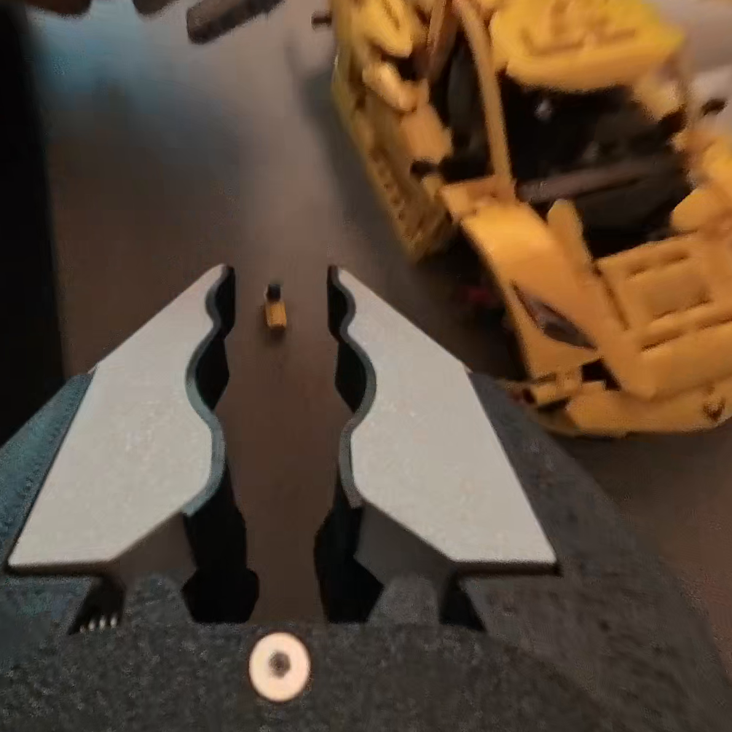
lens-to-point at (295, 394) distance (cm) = 18
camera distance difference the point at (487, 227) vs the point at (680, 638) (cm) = 10
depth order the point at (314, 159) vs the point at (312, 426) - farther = point at (314, 159)
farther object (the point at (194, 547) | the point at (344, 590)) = point at (344, 590)
